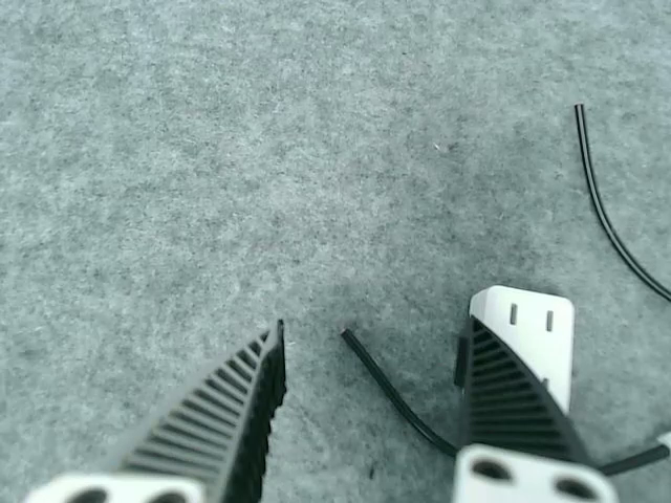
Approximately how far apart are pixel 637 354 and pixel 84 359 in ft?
0.658

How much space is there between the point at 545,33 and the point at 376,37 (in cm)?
7.8

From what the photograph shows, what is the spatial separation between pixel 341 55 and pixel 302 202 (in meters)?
0.072

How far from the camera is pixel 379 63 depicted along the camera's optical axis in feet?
0.686

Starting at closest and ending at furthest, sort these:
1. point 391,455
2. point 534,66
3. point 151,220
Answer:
1. point 391,455
2. point 151,220
3. point 534,66

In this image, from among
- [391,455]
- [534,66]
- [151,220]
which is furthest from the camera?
[534,66]

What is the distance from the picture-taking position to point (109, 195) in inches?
7.29

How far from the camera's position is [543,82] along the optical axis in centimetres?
21.0

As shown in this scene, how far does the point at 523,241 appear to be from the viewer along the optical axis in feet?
0.614

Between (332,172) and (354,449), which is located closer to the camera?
(354,449)

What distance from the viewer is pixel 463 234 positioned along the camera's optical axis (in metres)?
0.187

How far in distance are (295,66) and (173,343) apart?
0.126 meters

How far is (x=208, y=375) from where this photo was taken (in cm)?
9.7

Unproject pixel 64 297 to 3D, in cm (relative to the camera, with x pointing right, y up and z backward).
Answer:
(-9.8, -1.7, -17.3)

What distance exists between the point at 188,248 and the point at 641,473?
181 millimetres

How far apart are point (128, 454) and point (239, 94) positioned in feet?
0.519

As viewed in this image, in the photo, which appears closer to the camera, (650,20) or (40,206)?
(40,206)

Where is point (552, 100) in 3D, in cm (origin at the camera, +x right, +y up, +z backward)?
(9.5, 6.6, -20.7)

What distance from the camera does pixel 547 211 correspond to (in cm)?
19.1

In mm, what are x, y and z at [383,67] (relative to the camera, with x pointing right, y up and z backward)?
(22, 81, -208)

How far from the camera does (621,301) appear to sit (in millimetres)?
182

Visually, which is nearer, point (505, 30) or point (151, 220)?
point (151, 220)

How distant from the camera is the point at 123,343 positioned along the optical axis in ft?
0.555
